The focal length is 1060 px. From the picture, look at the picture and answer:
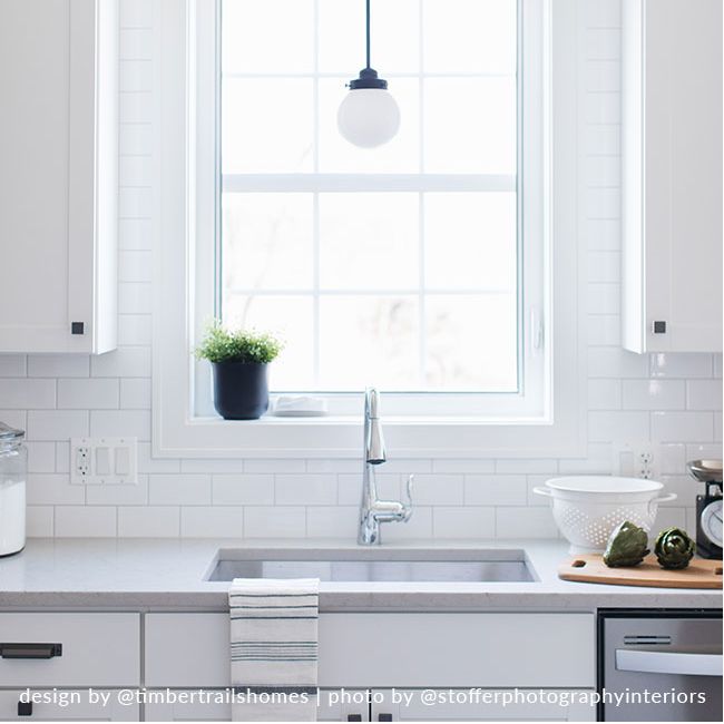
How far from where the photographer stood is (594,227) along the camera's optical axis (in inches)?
117

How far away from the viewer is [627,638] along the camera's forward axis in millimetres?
2361

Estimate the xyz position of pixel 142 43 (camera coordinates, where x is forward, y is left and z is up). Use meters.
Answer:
(2.98, 0.62, 0.90)

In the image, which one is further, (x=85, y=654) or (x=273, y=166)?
(x=273, y=166)

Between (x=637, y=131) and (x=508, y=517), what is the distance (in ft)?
3.63

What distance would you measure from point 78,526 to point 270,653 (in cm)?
90

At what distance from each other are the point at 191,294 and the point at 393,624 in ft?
3.85

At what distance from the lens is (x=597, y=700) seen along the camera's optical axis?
2367 mm

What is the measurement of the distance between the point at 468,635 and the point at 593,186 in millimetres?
1326

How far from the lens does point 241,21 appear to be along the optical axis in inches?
125

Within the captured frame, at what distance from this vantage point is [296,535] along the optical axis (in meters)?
2.98

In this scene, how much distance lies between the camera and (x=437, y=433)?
9.75ft

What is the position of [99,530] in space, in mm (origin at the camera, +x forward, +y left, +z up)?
(2980, 740, -476)

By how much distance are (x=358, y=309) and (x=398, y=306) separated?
0.12 m

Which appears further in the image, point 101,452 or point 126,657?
point 101,452

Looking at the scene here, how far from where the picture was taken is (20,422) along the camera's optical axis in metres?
2.98

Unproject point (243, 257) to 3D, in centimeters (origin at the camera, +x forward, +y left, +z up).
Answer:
(318, 36, 31)

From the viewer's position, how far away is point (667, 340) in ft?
8.86

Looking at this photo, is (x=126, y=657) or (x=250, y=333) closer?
(x=126, y=657)

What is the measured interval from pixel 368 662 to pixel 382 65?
5.76 feet

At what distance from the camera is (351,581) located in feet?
9.12
